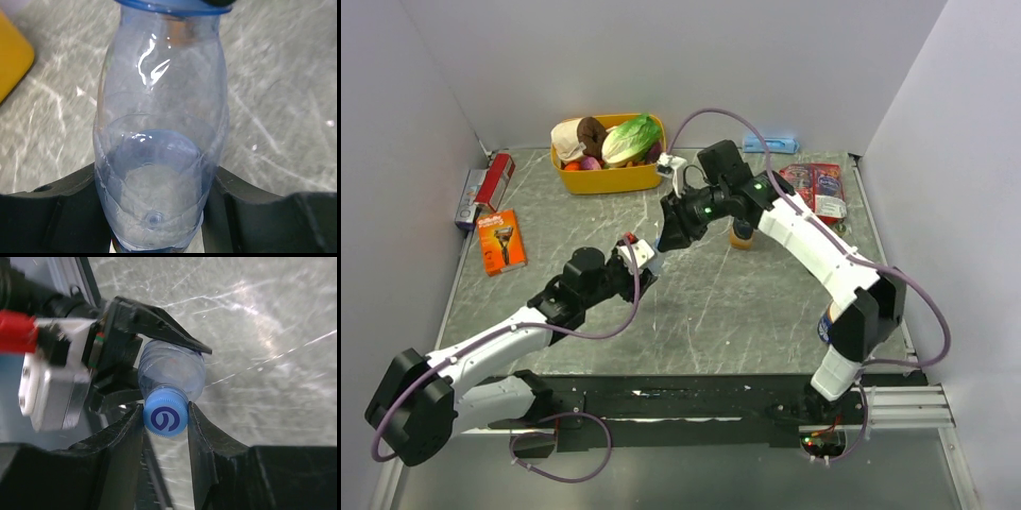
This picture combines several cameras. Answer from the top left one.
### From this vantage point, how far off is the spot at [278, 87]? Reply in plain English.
Depth: 30.4 centimeters.

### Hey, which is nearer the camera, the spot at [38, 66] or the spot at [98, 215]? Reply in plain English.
The spot at [98, 215], it seems.

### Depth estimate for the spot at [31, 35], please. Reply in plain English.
Depth: 42.5 centimeters.

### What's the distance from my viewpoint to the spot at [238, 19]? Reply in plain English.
About 35.8 centimeters from the camera.

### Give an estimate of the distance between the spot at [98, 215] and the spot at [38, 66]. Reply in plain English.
Around 40.3 centimeters, point to point.

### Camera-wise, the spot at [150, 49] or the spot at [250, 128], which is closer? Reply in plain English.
The spot at [250, 128] is the nearer one.

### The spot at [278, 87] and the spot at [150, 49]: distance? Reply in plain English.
About 21.9 centimeters, straight-line.

